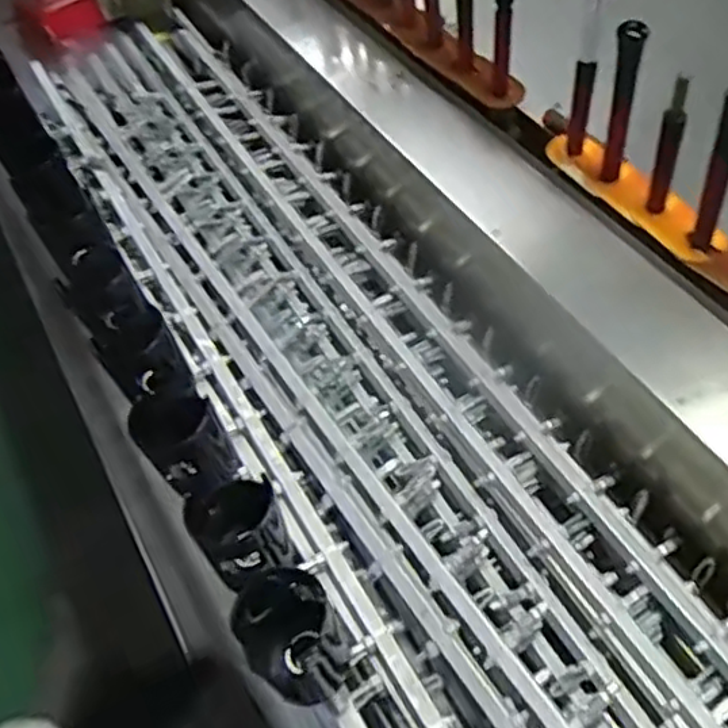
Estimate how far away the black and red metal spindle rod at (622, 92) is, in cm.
63.4
